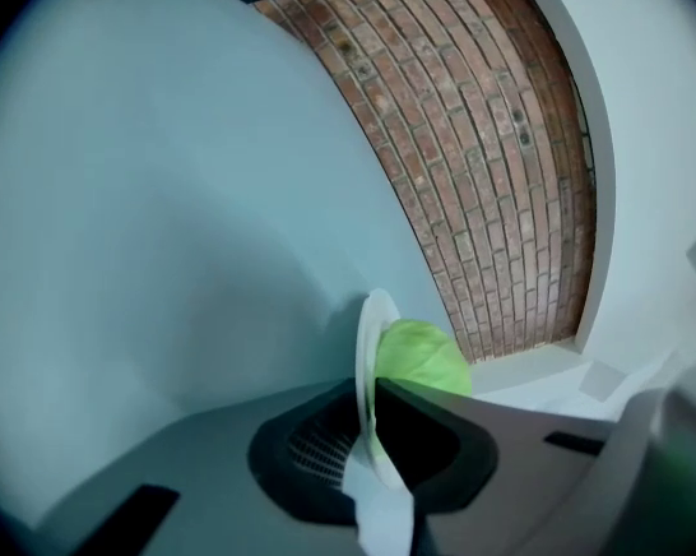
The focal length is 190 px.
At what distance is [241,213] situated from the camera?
9.3 centimetres

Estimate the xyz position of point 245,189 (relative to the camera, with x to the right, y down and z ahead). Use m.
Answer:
(-0.059, -0.050, 0.099)

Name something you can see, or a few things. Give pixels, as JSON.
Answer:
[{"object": "plate", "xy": [371, 346]}, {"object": "cabbage", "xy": [422, 357]}]

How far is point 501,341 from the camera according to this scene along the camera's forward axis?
759 mm

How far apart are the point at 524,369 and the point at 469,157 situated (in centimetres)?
104.2

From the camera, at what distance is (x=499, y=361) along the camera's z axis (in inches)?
31.97

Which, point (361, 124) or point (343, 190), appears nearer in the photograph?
point (343, 190)

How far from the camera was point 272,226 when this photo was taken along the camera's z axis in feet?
0.36

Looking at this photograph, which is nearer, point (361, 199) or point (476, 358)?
point (361, 199)

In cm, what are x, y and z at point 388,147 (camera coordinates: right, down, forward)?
(10.6, -37.2, 48.0)

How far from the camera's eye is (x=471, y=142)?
1.331 feet

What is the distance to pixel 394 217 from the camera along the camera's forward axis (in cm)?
42.3

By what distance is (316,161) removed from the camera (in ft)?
0.60

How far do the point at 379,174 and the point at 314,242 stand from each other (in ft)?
1.30

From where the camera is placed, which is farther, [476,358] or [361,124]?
[476,358]

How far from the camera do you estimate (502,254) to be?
54.7 cm

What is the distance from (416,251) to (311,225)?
448 mm

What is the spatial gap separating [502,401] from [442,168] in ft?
3.99
